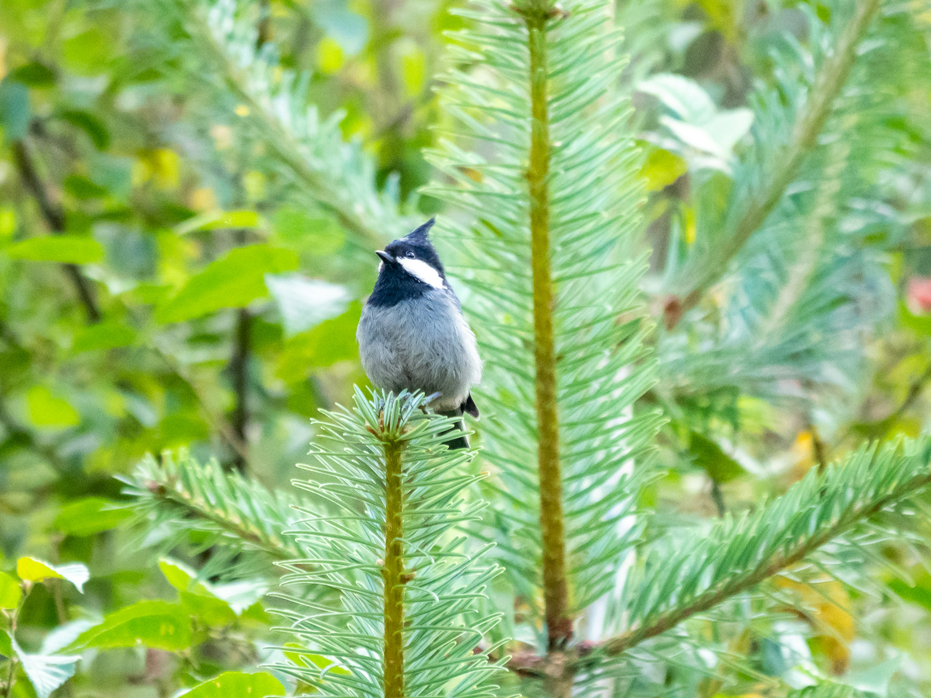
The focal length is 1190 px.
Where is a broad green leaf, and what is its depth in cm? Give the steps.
Pixel: (228, 282)
Edges: (156, 317), (292, 251)
Size in the image = √((292 − 156)² + (317 − 251)²) = 151 px
Actual size ≈ 8.8 cm
Distance from the camera = focal length × actual size ÷ size in the image = 1190 × 8.8 ÷ 151 = 69.4 cm
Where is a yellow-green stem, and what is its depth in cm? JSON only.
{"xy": [545, 342], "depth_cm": 51.2}
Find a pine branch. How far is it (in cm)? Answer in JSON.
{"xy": [564, 290], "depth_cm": 52.7}
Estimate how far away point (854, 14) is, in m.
0.623
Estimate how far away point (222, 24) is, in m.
0.716
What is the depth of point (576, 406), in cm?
52.0
